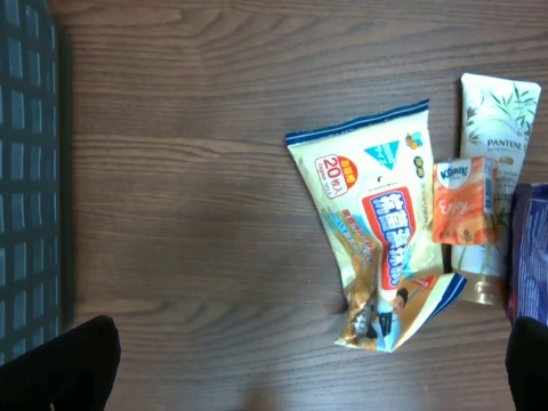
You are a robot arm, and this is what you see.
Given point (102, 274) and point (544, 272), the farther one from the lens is point (102, 274).
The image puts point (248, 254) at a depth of 36.9 centimetres.
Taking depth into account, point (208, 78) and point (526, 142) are 30.6 centimetres apart.
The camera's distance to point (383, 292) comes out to 32.2 centimetres.
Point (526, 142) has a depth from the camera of 32.3 centimetres.
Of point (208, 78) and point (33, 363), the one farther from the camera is point (208, 78).
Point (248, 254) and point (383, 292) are 13.3 centimetres apart.
